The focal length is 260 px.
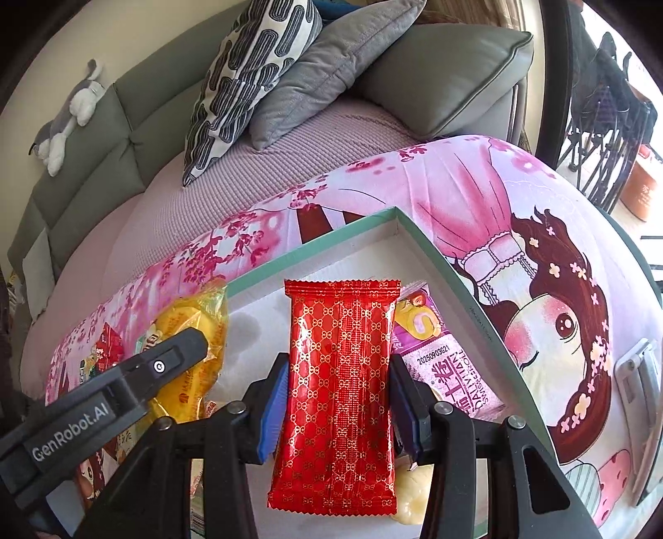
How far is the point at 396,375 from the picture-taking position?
0.098 m

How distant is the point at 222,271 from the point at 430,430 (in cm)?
24.7

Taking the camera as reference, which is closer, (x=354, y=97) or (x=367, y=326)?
(x=367, y=326)

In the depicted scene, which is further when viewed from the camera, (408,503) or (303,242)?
(303,242)

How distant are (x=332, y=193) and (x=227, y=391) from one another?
0.726ft

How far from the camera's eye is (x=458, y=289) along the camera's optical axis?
6.04 inches

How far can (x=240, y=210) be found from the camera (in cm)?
31.7

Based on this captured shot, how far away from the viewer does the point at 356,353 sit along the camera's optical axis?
11.1 cm

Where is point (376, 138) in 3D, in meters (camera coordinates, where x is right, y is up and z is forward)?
(0.060, 0.230, 0.327)

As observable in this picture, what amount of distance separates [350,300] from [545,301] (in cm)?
15.3

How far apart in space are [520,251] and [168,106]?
101.3cm

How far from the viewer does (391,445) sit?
0.093 m

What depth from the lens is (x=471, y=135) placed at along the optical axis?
0.280m

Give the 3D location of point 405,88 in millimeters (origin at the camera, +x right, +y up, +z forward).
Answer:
(107, 317, 291)

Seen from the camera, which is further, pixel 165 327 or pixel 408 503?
pixel 165 327

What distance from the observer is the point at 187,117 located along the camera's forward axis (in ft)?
1.874

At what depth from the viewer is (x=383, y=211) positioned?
195mm

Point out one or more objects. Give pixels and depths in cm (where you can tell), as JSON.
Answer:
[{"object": "green-rimmed tray", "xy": [431, 253], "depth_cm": 17.4}, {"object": "sofa", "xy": [103, 137]}, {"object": "purple roll packet", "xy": [448, 373], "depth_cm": 11.6}, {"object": "red wafer packet", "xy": [338, 393], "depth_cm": 10.5}]
